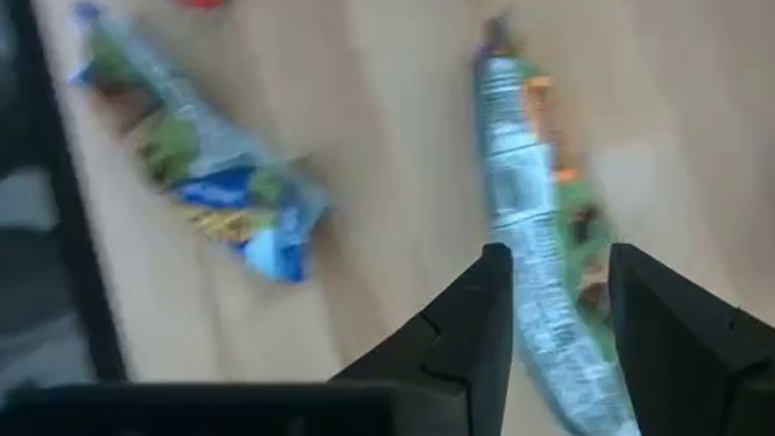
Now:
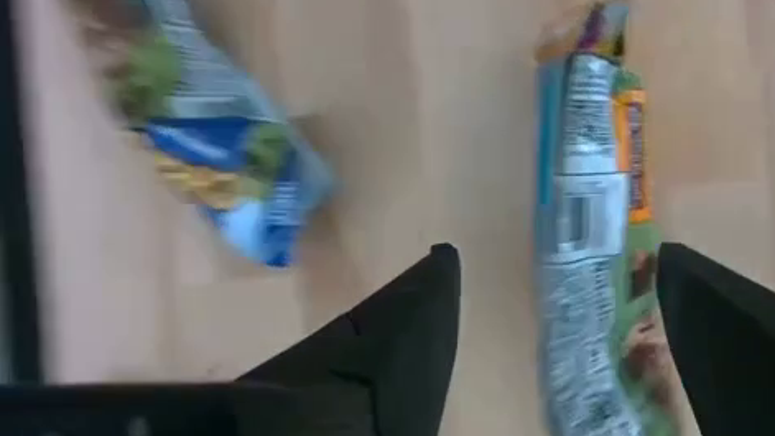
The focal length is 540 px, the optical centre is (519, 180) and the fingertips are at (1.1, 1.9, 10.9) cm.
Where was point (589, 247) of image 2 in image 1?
[526, 209]
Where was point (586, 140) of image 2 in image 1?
[503, 124]
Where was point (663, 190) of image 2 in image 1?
[591, 153]
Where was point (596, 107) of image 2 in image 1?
[506, 96]
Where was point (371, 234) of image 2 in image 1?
[370, 240]
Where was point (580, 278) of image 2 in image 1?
[524, 235]
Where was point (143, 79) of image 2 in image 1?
[167, 153]
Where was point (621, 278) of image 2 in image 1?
[562, 230]
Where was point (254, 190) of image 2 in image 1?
[263, 220]
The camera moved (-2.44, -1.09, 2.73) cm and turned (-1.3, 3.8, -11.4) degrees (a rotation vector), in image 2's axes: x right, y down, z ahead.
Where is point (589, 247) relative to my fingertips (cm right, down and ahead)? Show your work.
Match in image 1: (526, 209)
Lens distortion: small
Without the rotation = (526, 209) rotated by (1.3, -3.8, 11.4) degrees = (486, 194)
Shift in x = 486 − 589 = -103 px
Pixels from centre = 486 − 519 = -33 px
Depth = (focal length × move right − pixels from centre × move ahead) / shift = (540 × (-2.44) − (-33) × 2.73) / (-103) = (-1317.6 − (-90.09)) / (-103) = -1227.51 / (-103) = 11.9 cm
Right of the camera = (x − centre x) × depth / focal length = (589 − 519) × 11.9 / 540 = 1.5 cm
Down from the camera = (y − centre y) × depth / focal length = (247 − 180) × 11.9 / 540 = 1.5 cm
From the fingertips = (right, down, depth) − fingertips = (1.5, 1.5, 11.9) − (1.1, 1.9, 10.9) = (0.4, -0.4, 1.0) cm
Between the fingers? maybe
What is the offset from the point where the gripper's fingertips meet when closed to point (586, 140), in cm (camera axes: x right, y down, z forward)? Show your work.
Match in image 1: (503, 124)
Lens distortion: small
Without the rotation = (503, 124) rotated by (1.3, -3.8, 11.4) degrees = (480, 106)
Shift in x = 480 − 586 = -106 px
Pixels from centre = 480 − 519 = -39 px
Depth = (focal length × move right − pixels from centre × move ahead) / shift = (540 × (-2.44) − (-39) × 2.73) / (-106) = (-1317.6 − (-106.47)) / (-106) = -1211.13 / (-106) = 11.4 cm
Right of the camera = (x − centre x) × depth / focal length = (586 − 519) × 11.4 / 540 = 1.4 cm
Down from the camera = (y − centre y) × depth / focal length = (140 − 180) × 11.4 / 540 = -0.8 cm
From the fingertips = (right, down, depth) − fingertips = (1.4, -0.8, 11.4) − (1.1, 1.9, 10.9) = (0.3, -2.7, 0.5) cm
Between the fingers? no
